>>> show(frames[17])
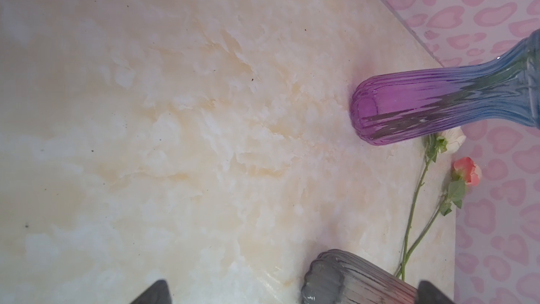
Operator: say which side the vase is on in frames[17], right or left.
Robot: right
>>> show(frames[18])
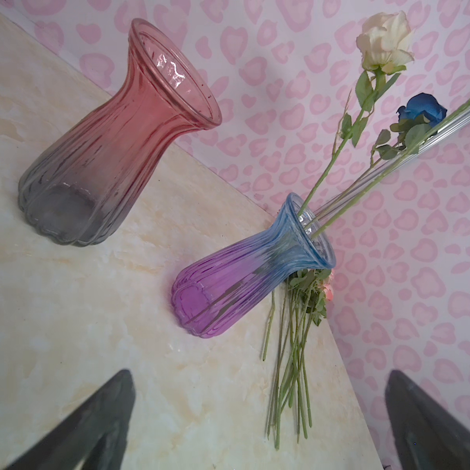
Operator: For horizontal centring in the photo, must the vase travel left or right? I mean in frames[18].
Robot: right
